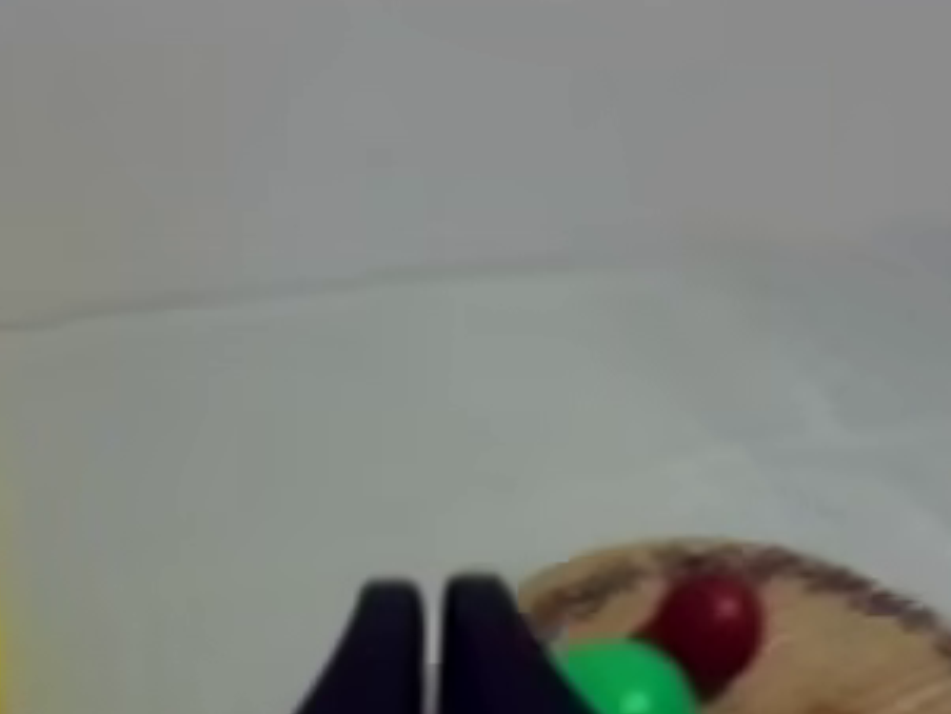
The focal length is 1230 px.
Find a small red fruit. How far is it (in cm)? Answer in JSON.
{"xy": [709, 617], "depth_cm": 52.3}
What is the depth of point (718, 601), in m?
0.527
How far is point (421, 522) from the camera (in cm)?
61.8
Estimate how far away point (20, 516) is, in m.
0.581
